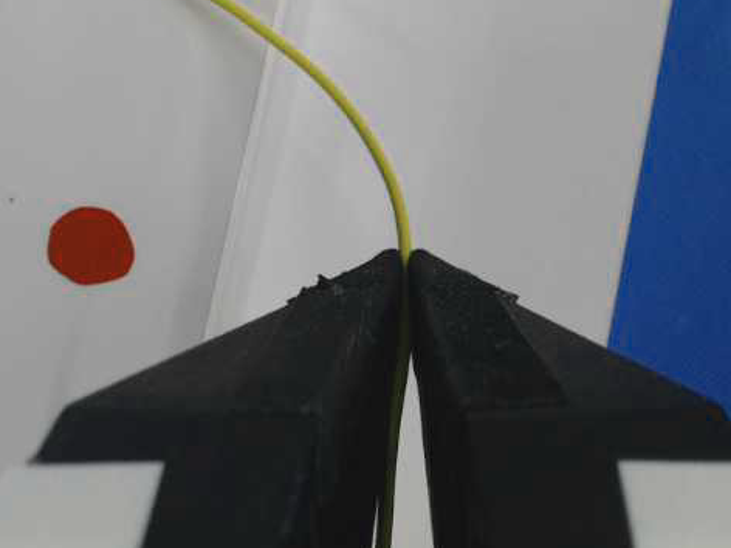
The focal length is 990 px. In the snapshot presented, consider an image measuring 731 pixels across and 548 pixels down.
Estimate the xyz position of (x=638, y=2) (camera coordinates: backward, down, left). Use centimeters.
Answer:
(-22.4, -6.3, -6.3)

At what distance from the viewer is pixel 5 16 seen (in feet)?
0.63

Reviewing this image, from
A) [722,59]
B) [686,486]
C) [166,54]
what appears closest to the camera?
[686,486]

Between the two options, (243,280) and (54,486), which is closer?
(54,486)

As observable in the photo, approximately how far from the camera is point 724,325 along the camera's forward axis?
23.0 cm

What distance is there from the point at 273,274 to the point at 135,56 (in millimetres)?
57

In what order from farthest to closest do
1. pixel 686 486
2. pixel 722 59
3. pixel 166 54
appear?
1. pixel 722 59
2. pixel 166 54
3. pixel 686 486

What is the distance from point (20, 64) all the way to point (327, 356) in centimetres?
12.7

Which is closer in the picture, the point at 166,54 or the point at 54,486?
the point at 54,486

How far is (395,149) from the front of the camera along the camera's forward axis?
22.3 centimetres

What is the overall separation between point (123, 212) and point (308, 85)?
0.171 feet

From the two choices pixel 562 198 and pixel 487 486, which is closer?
pixel 487 486

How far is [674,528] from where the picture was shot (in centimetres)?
6.4

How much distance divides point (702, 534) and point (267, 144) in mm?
166

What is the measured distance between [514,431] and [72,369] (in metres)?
0.14

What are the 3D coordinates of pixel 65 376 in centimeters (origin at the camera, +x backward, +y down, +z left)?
(-19.7, 2.0, 5.9)

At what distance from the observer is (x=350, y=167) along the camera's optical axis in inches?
8.75

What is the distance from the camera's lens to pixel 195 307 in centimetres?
19.9

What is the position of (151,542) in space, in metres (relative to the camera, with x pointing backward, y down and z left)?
(-0.064, 0.017, 0.014)

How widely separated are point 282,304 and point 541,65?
0.08m

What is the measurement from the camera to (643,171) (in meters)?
0.23

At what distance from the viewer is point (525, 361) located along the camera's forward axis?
0.10 meters

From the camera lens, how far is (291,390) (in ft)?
0.27
